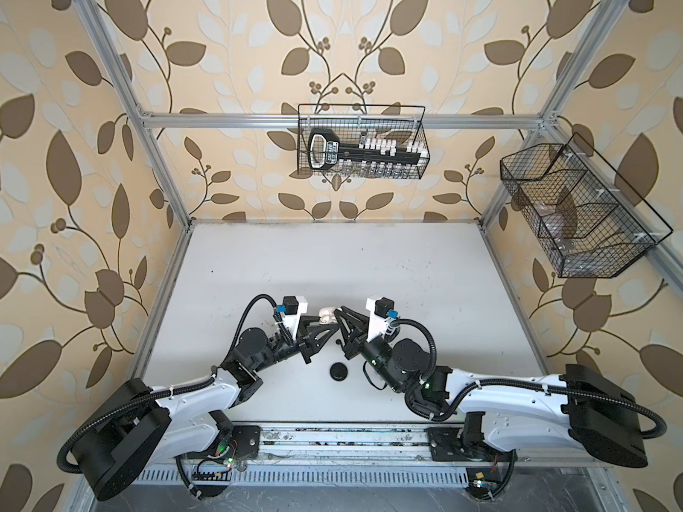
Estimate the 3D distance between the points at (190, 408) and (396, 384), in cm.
36.7
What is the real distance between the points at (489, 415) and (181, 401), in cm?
59.1
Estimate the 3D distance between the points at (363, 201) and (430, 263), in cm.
33.5
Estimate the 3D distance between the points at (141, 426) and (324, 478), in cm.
46.9
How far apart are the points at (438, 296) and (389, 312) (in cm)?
51.7
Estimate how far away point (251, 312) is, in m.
0.735
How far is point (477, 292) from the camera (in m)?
1.027
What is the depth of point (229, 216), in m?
1.252
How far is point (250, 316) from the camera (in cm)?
73.6
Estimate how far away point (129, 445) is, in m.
0.422
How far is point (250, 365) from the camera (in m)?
0.627
